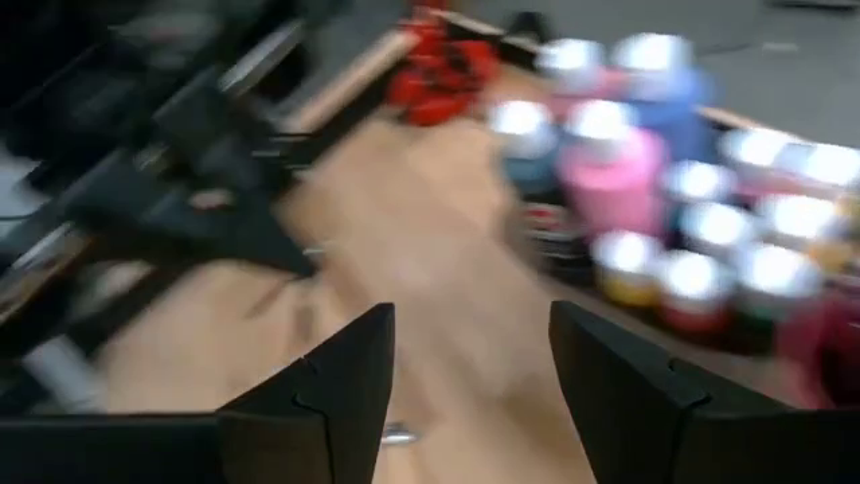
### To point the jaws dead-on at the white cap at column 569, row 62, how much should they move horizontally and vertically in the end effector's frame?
2.7 inches to the right / 2.6 inches up.

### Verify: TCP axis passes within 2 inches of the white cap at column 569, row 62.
No.

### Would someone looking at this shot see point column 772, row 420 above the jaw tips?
No.

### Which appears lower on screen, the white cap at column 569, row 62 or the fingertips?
The fingertips.

